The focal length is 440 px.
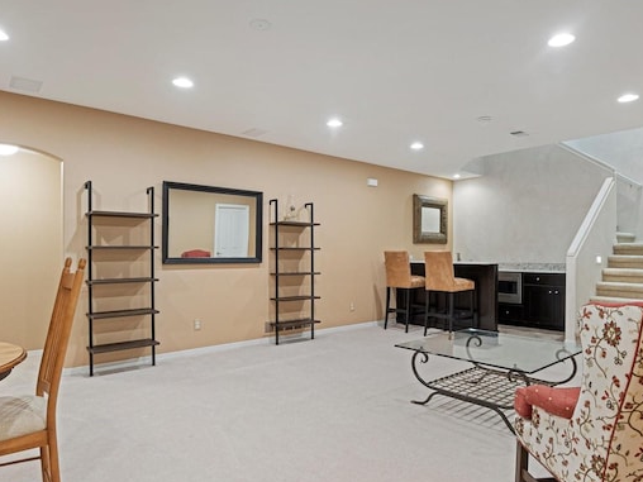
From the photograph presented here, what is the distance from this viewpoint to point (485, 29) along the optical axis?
2.72 metres

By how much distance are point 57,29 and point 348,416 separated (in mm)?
3102

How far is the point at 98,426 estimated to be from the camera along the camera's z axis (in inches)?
114

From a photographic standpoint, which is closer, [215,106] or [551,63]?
[551,63]

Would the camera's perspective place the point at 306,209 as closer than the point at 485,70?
No

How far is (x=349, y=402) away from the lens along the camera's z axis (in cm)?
329

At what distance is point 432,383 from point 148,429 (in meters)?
2.15

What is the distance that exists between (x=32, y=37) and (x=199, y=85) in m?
1.17

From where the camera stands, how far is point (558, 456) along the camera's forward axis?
1694 millimetres

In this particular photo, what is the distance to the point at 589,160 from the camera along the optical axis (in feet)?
22.0

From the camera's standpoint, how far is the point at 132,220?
4.53 metres

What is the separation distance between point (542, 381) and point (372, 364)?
1.58m

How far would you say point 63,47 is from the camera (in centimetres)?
305

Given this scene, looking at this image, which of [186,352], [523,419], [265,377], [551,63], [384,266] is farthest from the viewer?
[384,266]

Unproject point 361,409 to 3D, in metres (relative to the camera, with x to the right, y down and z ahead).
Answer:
(0.29, 1.22, 3.15)

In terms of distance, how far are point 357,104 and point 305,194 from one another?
2004 mm

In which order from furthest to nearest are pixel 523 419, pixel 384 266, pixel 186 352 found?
pixel 384 266, pixel 186 352, pixel 523 419

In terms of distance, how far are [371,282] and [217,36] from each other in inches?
181

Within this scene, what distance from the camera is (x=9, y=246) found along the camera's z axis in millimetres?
4996

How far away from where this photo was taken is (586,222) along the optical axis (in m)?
5.75

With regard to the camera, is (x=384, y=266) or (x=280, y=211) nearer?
(x=280, y=211)

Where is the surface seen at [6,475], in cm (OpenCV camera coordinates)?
(-162, 121, 230)

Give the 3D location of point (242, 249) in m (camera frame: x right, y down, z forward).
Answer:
(-0.94, 0.11, 5.29)
